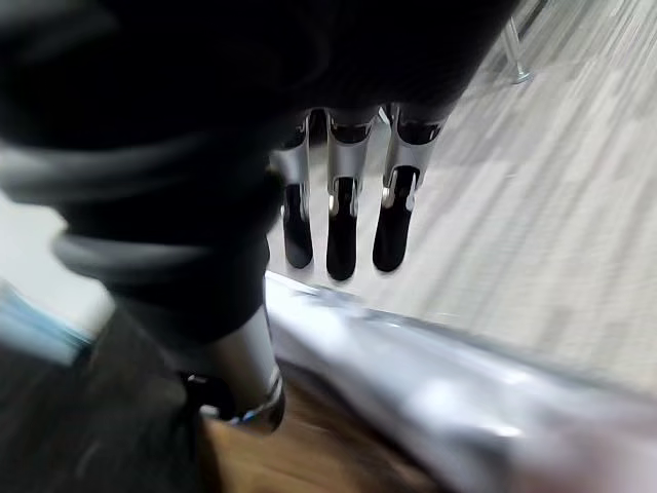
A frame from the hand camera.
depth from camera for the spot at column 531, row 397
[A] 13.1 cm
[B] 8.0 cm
A
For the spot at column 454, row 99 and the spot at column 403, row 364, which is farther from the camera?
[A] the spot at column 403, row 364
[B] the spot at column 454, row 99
A
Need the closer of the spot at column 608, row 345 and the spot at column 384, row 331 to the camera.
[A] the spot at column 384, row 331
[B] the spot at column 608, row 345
A
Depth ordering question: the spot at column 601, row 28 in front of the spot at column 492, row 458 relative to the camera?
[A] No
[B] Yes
A
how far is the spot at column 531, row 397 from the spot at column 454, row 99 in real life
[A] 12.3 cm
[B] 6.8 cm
A
